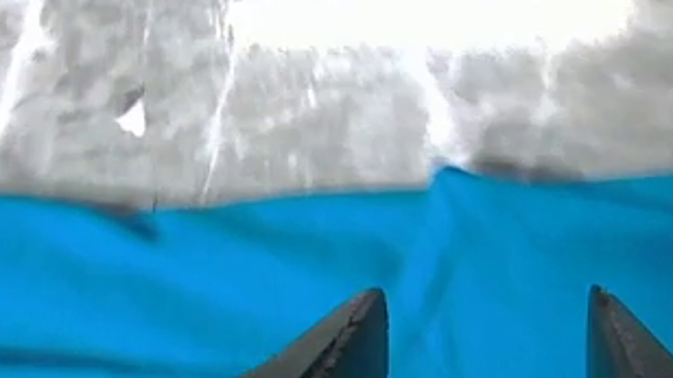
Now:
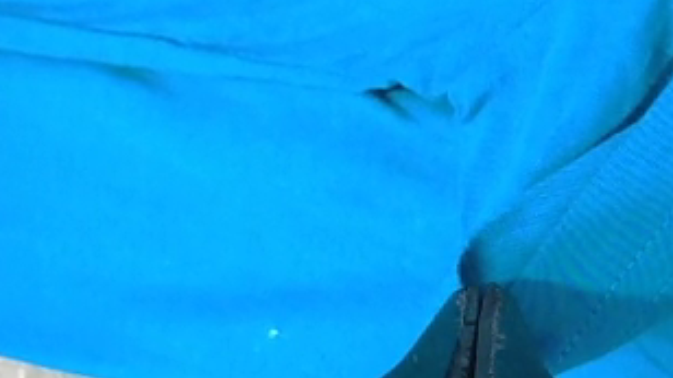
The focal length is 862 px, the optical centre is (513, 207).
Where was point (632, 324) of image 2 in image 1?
out of view
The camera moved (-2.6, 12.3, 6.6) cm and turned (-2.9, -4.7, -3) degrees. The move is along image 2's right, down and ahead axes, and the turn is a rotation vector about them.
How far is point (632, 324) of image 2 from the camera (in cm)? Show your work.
In image 1: out of view, so can't triangulate
Depth ≈ 16.3 cm
